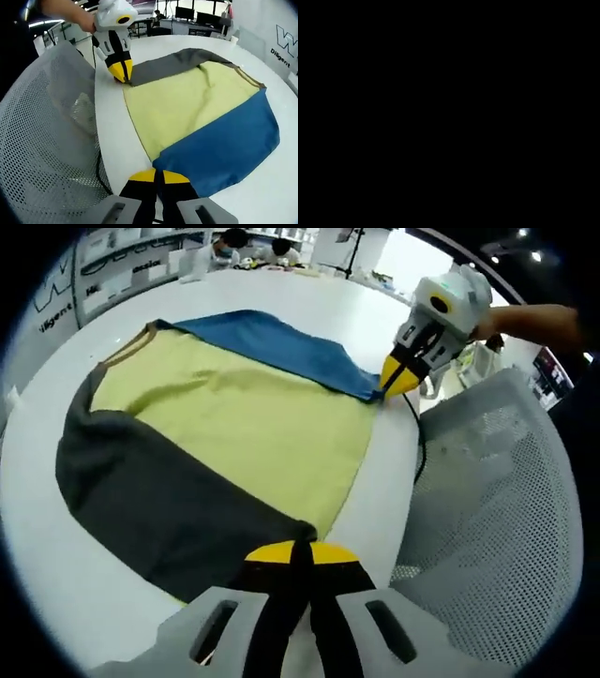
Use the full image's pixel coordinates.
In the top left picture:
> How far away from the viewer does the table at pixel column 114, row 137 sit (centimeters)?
Its depth is about 16.5 centimetres.
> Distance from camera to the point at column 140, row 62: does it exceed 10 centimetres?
Yes
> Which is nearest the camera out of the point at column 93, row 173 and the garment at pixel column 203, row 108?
The point at column 93, row 173 is the nearer one.
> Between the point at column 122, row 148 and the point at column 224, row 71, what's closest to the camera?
The point at column 122, row 148, by the look of it.
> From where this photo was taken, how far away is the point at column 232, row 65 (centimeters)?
I'd estimate 30.2 centimetres.
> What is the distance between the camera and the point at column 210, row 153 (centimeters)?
The depth is 12.3 centimetres.
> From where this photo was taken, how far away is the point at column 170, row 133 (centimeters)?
The depth is 16.1 centimetres.
